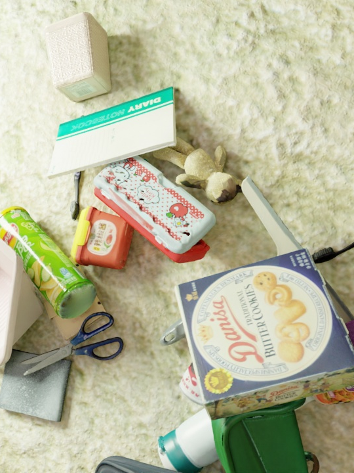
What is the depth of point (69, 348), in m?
0.930
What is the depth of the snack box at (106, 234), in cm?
93.9
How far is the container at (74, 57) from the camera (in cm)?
101.8
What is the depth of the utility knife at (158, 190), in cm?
94.9
